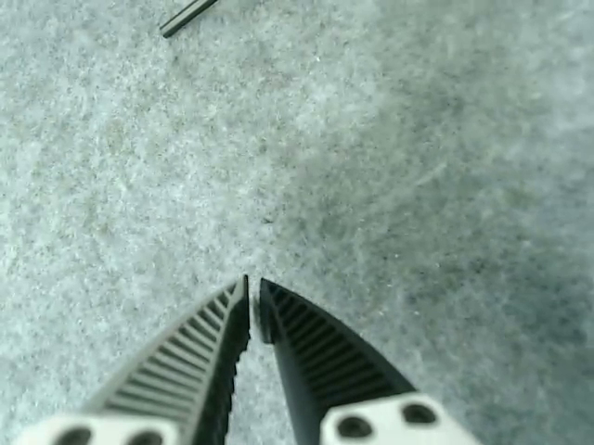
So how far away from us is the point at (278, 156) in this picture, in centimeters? Maybe 16.7 cm.
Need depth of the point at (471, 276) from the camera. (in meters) Maybe 0.139 m.
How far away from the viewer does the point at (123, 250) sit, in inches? Looks like 7.5 in.
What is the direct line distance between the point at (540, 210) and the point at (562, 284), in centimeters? Around 2.4 cm, point to point.
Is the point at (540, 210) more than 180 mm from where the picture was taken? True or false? false
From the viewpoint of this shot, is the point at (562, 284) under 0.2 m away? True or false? true
